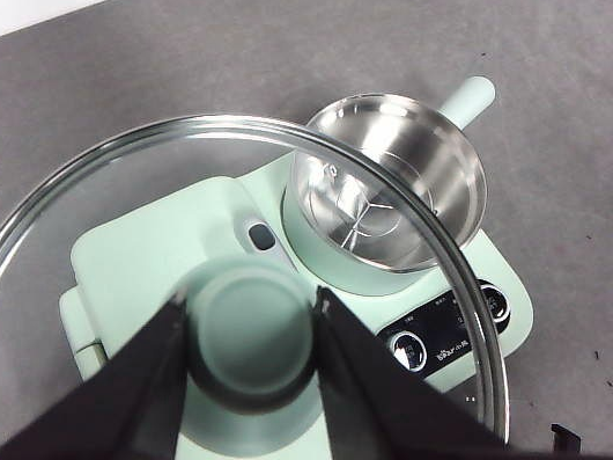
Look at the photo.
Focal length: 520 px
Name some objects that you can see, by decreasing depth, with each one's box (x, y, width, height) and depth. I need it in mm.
1. stainless steel saucepan: [283, 76, 212, 217], 420 mm
2. mint green breakfast machine: [59, 79, 474, 381], 407 mm

